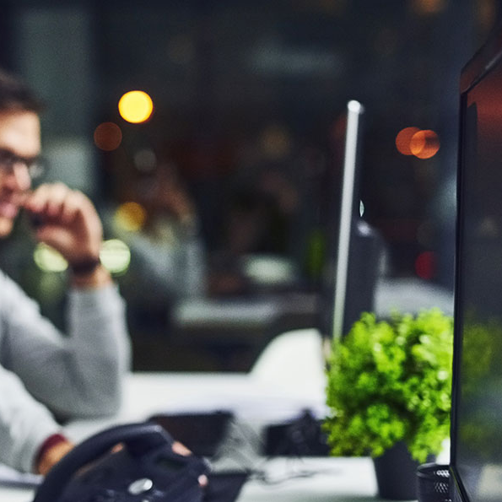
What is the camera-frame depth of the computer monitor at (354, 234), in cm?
312.6
